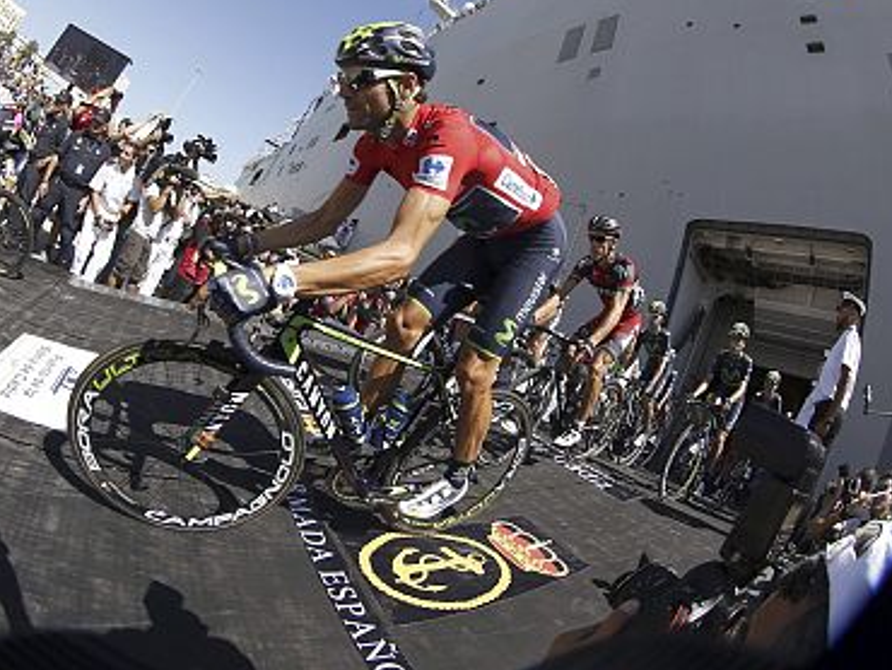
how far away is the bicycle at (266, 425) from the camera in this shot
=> approximately 6.6 ft
